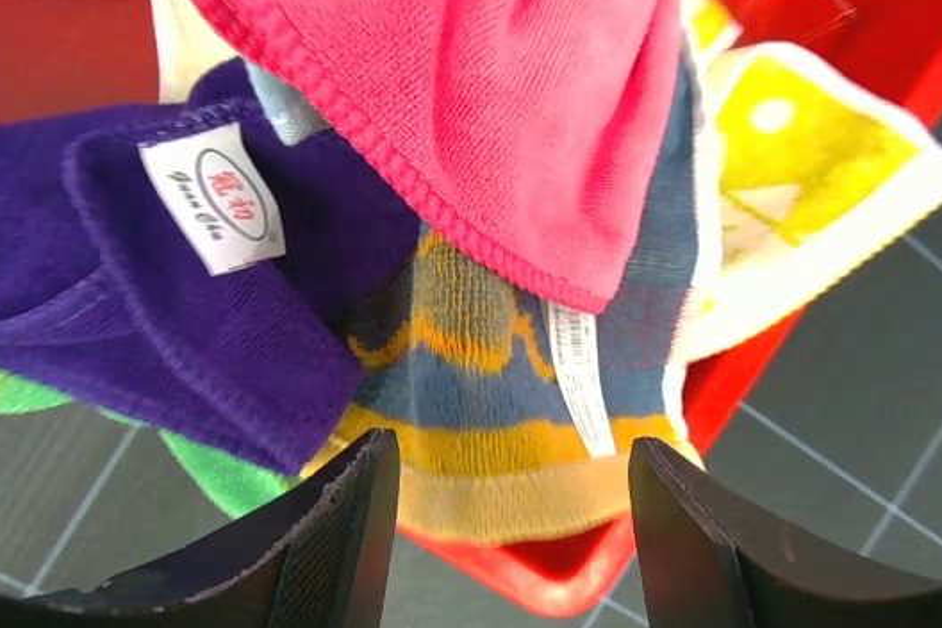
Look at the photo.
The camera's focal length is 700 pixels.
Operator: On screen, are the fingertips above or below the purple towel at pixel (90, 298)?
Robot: In the picture, the fingertips are below the purple towel at pixel (90, 298).
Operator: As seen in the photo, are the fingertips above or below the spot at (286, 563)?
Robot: The fingertips appear above the spot at (286, 563) in the photo.
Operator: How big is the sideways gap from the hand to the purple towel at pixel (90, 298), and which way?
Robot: Close to 98 millimetres to the left.
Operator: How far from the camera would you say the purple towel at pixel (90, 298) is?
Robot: Looks like 160 millimetres.
